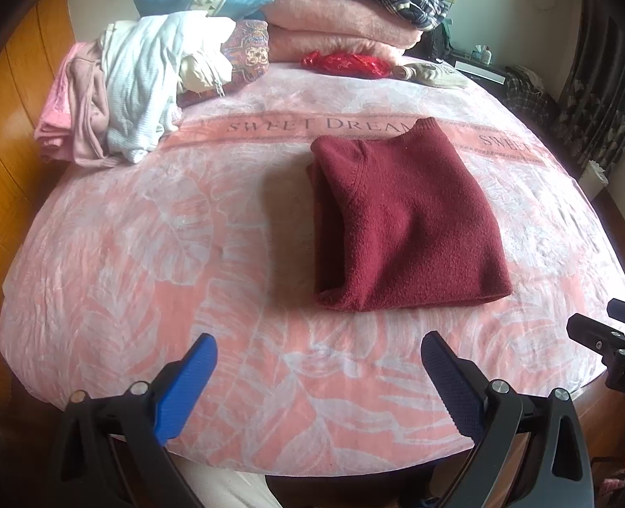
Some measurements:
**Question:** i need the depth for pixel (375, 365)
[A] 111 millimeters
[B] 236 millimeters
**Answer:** B

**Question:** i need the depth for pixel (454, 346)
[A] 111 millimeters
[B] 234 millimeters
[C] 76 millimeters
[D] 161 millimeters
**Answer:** B

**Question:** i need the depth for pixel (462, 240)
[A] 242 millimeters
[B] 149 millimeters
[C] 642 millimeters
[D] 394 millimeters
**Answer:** A

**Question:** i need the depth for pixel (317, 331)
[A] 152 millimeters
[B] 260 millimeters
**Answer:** B

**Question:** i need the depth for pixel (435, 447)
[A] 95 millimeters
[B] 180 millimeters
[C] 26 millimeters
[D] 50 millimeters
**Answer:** B

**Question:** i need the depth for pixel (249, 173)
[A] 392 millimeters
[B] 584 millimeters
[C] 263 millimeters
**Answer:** A

